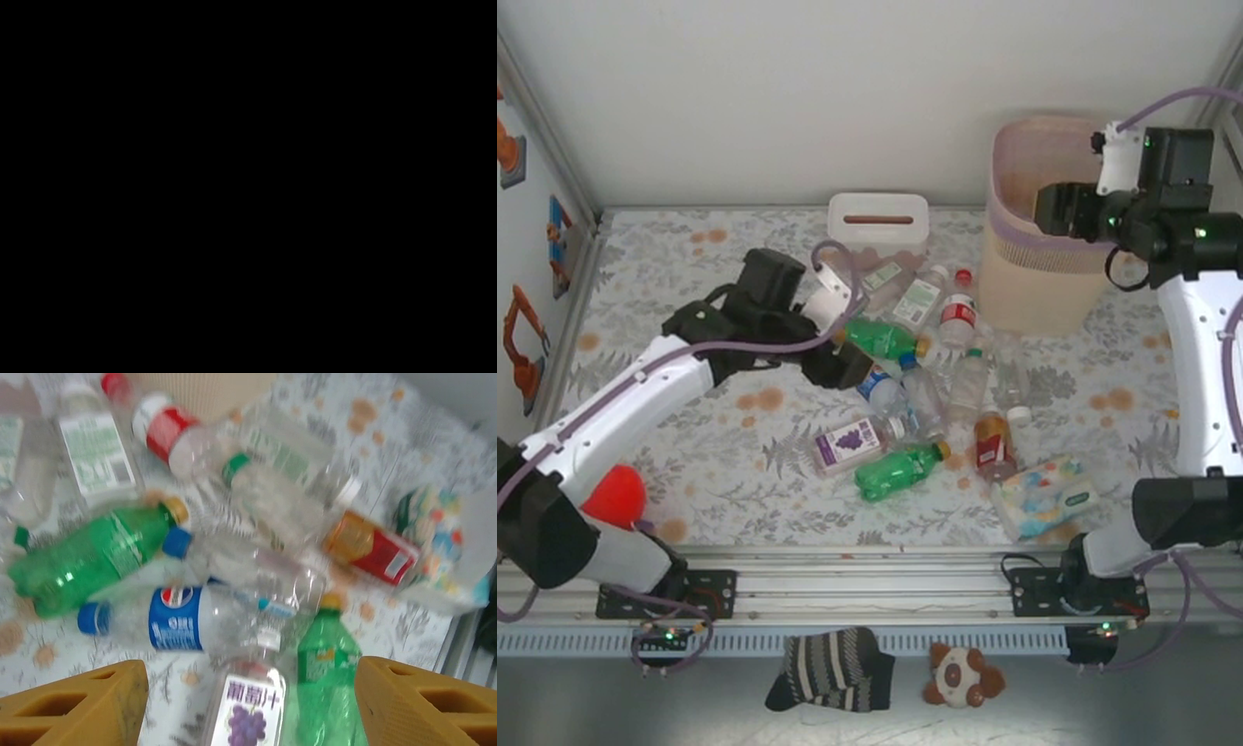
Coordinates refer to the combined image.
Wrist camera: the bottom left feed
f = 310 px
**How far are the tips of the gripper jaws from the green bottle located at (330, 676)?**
8.1 inches

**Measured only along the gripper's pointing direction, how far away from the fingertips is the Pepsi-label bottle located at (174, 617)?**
5.1 inches

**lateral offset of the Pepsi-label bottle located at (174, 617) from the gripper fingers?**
left by 2.3 inches

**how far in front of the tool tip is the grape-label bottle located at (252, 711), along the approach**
4.3 inches

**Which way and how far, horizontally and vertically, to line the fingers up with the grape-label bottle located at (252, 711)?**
right by 0.1 inches / down by 6.1 inches

